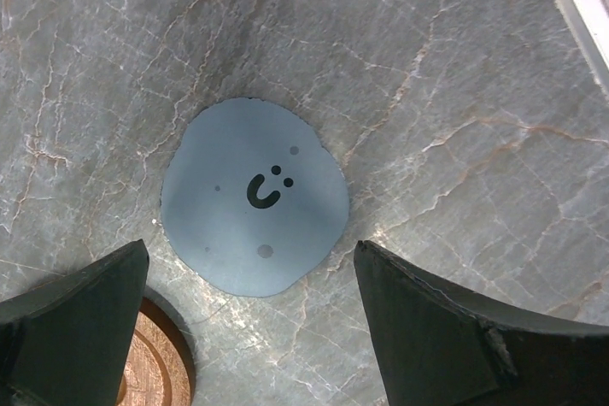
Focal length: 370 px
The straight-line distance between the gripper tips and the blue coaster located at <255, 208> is 0.023 m.
